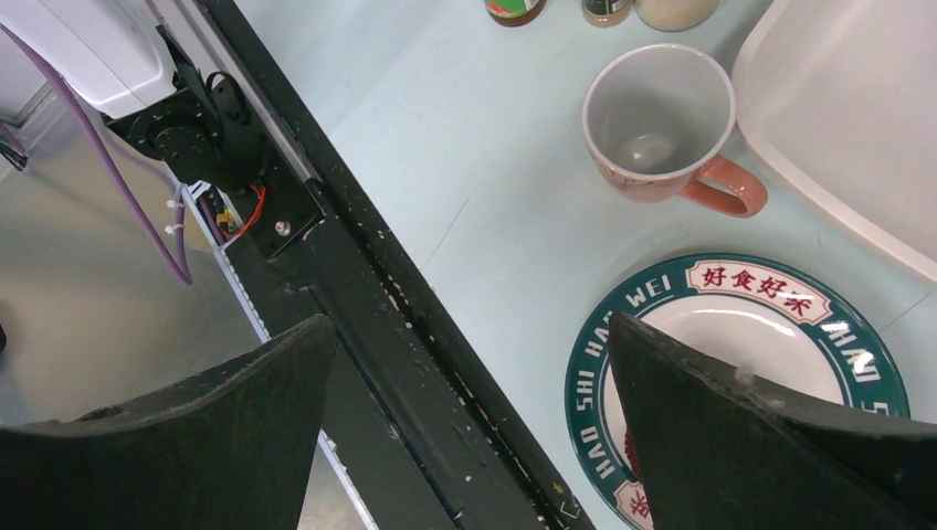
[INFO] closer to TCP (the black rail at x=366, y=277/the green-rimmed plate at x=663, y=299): green-rimmed plate
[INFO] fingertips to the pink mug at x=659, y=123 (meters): 0.26
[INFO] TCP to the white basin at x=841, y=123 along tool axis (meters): 0.20
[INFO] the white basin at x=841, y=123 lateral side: right
